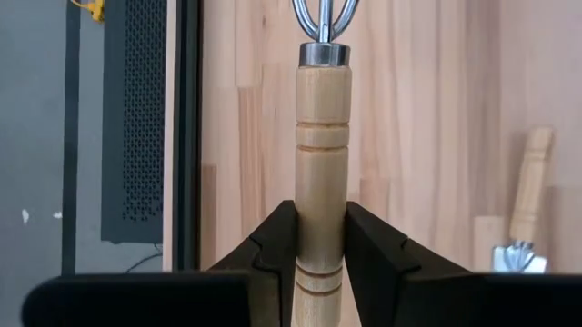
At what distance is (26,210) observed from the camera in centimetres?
134.5

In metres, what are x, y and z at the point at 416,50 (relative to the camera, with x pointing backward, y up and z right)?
(-0.264, 0.104, 0.110)

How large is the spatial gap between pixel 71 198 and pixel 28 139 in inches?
14.34

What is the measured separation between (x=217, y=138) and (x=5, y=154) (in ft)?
5.508

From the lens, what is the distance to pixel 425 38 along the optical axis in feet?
0.861

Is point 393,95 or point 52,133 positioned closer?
point 393,95

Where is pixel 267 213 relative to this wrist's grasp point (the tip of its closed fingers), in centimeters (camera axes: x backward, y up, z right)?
(-17.2, -2.7, -3.5)

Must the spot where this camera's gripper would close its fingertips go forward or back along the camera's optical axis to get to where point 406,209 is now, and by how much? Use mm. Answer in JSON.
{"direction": "forward", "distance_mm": 151}

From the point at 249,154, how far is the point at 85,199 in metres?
1.349

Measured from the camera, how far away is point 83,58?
1324 millimetres

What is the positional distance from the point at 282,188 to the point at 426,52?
0.180 metres

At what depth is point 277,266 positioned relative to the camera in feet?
0.205

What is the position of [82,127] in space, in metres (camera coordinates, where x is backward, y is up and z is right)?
(-1.312, 0.174, -0.950)

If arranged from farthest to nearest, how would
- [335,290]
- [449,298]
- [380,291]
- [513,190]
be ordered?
[513,190] > [335,290] > [380,291] > [449,298]

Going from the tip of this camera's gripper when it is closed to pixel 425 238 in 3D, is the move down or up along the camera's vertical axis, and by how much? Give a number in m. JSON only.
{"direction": "down", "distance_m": 0.045}

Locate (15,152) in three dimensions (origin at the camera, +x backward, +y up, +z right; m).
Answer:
(-1.368, 0.066, -1.303)

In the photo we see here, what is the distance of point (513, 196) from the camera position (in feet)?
0.809

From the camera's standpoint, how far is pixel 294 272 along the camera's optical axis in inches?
3.49

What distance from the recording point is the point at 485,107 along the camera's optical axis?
0.828ft

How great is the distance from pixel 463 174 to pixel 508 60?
0.106 meters

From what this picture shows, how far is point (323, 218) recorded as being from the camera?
93 mm

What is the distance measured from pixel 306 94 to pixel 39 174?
1720 millimetres

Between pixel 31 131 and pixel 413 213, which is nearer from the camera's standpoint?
pixel 413 213

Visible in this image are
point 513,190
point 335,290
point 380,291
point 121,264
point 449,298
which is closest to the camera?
point 449,298

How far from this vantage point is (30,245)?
1335mm

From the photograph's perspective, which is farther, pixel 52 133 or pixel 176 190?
pixel 52 133

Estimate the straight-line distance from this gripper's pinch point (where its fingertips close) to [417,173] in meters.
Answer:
0.181
